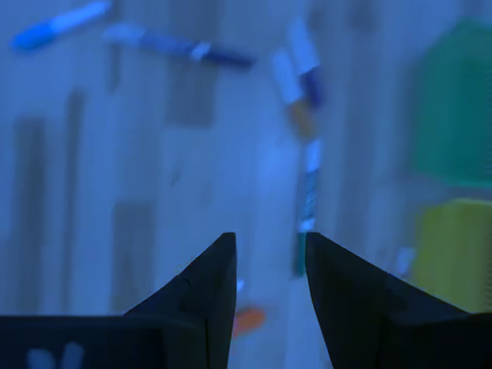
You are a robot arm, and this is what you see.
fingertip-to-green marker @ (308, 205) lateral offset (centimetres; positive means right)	5.9
